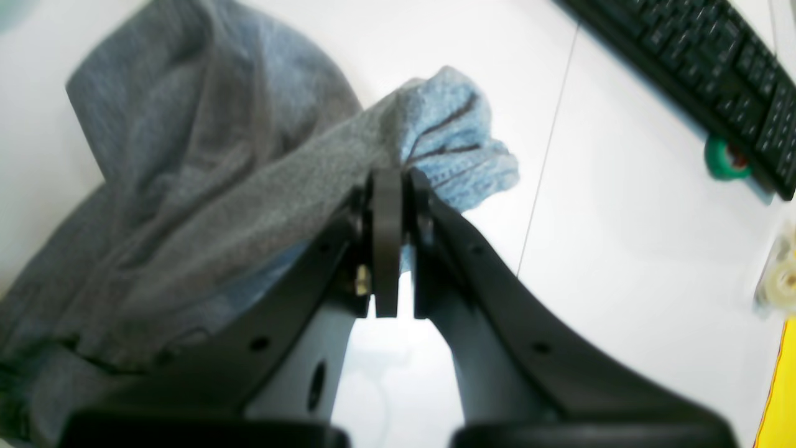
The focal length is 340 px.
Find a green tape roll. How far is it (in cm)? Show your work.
Location: (722, 159)
Edges: (706, 141), (740, 179)
Apparent span = √((740 − 706)² + (179 − 141)²) = 51 px
True span ≈ 5.0 cm
Depth = focal length × true span / apparent span = 340 × 5.0 / 51 = 33.3 cm
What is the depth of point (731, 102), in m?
0.33
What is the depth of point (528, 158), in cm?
31.4
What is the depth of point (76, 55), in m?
0.26
